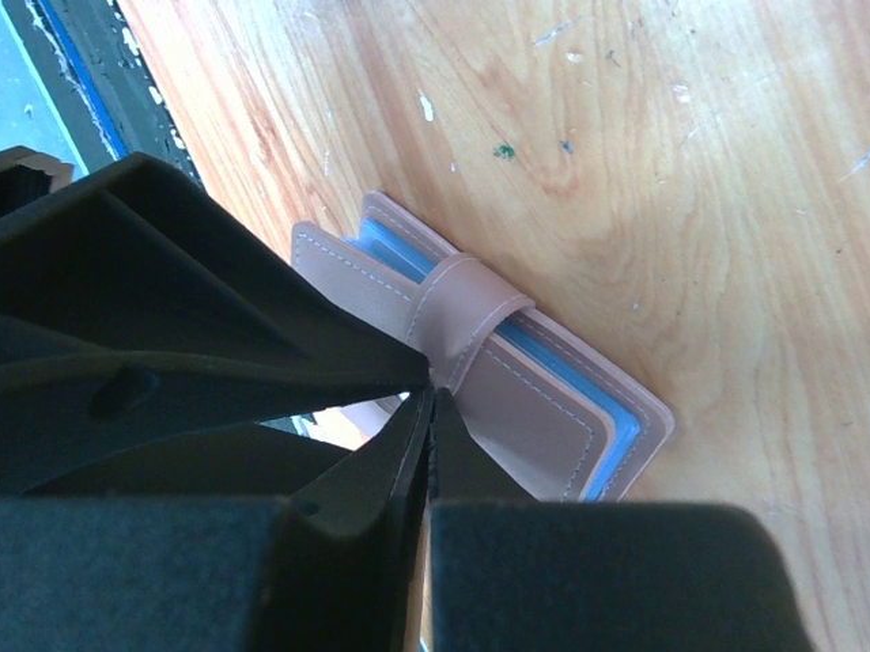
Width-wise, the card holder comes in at 2.9 cm.
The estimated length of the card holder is 10.8 cm.
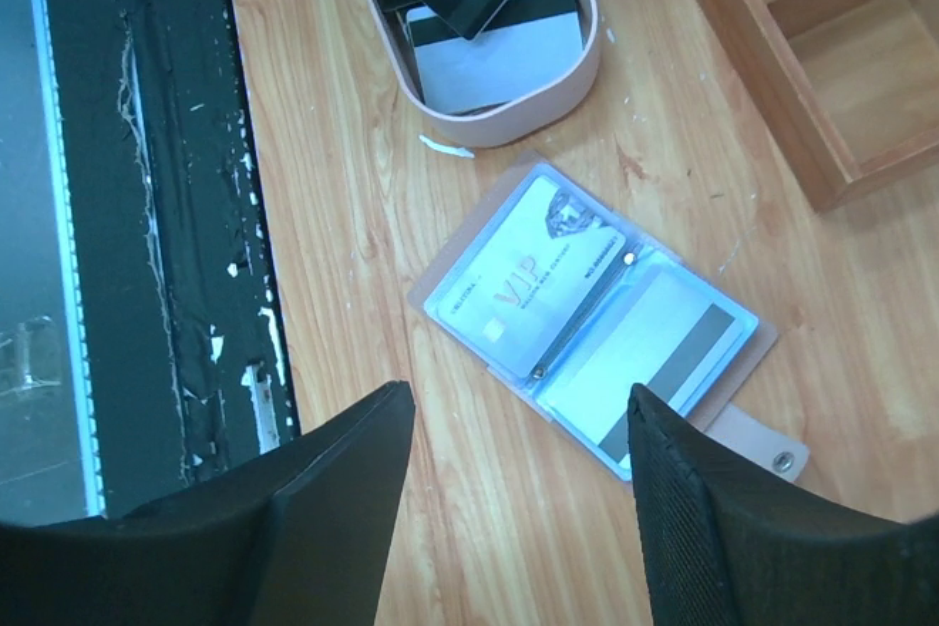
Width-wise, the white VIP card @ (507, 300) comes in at 6.0 cm.
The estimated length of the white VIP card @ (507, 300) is 9.0 cm.
